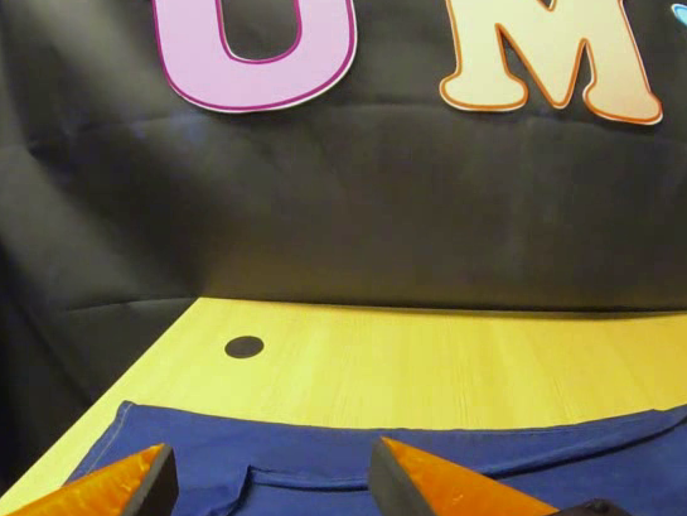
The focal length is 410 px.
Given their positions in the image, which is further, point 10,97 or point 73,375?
point 73,375

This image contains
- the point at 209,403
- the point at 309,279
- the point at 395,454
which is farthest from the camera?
the point at 309,279

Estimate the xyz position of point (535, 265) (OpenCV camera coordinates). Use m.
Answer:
(0.282, 0.008, 0.544)

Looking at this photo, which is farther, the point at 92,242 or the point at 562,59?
the point at 92,242

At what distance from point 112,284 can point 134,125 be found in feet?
1.072

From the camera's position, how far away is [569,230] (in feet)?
1.687

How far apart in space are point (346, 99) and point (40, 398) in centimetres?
87.9

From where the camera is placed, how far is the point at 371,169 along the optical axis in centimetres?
51.0

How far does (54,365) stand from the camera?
2.272 feet

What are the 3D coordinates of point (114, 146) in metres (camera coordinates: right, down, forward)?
(-0.340, -0.201, 0.522)

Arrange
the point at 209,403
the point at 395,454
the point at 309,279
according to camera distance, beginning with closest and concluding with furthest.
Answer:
the point at 395,454
the point at 209,403
the point at 309,279

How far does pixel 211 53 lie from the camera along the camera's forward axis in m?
0.454

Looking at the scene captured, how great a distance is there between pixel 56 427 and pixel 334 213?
2.604 ft

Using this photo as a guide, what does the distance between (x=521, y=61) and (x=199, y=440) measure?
24.53 inches

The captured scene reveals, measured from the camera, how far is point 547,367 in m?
0.441

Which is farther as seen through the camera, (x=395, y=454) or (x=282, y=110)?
(x=282, y=110)

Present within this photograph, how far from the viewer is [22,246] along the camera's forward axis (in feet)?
1.974

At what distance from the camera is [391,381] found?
442 millimetres

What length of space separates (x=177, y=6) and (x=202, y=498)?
0.660 m

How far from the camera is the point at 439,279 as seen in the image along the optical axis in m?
0.573

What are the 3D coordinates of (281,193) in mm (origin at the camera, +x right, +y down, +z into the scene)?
(-82, -100, 536)

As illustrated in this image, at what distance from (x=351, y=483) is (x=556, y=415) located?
0.237 m

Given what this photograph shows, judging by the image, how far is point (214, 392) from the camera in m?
0.430
